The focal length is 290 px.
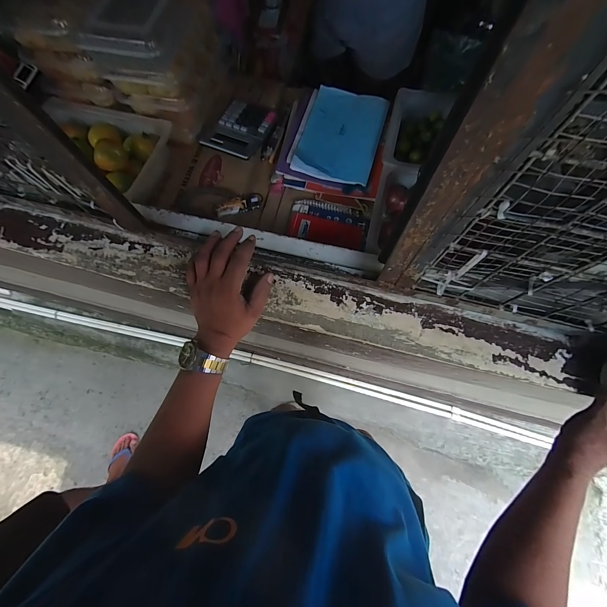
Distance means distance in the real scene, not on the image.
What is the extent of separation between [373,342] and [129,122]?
2.058ft

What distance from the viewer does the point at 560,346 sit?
391mm

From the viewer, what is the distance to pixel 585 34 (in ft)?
0.387

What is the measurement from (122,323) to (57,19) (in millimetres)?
1234

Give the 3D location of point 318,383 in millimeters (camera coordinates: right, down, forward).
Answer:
(70, 365, 1302)

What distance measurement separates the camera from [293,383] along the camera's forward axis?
1.356m

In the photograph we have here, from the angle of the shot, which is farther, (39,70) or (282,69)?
(282,69)

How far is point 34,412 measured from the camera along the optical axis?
1.459m

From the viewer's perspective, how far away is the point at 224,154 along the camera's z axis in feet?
1.910

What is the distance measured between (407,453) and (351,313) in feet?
3.827

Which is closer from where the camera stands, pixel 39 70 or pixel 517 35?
pixel 517 35

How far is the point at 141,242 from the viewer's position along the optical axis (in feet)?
1.513

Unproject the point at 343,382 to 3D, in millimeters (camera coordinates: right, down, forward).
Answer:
(175, 344, 1250)

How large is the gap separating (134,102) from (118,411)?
55.66 inches

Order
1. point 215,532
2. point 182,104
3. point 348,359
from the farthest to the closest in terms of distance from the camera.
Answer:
point 348,359 > point 182,104 > point 215,532

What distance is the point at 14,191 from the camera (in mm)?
449

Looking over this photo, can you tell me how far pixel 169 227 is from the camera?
17.92 inches

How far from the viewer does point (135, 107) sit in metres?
0.552

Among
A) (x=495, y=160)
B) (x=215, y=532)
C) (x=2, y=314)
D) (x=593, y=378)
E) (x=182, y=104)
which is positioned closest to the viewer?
(x=495, y=160)

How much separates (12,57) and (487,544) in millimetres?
1098

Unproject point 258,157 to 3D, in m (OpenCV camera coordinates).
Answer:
(-0.091, -0.300, 0.587)

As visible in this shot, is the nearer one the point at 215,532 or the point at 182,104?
the point at 215,532

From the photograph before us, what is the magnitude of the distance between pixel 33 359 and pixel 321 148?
1.853 m
